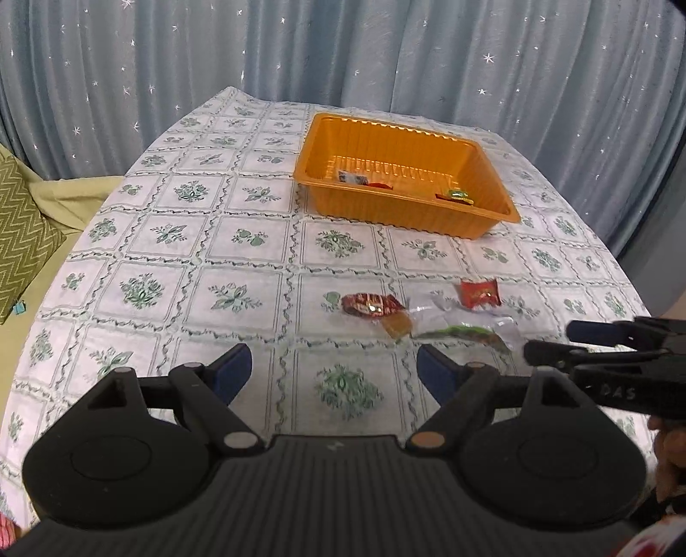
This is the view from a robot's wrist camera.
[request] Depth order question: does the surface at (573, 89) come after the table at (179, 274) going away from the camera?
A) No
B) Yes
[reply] B)
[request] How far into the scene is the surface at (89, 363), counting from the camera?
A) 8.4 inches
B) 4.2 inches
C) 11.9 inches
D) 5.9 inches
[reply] A)
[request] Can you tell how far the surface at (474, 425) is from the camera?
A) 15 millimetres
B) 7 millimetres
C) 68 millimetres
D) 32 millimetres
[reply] C)
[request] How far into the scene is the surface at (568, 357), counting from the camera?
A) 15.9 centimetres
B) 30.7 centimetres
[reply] A)
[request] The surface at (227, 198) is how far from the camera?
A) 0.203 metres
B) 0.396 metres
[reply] B)
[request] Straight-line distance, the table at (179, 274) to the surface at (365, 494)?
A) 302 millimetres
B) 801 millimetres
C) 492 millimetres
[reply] A)
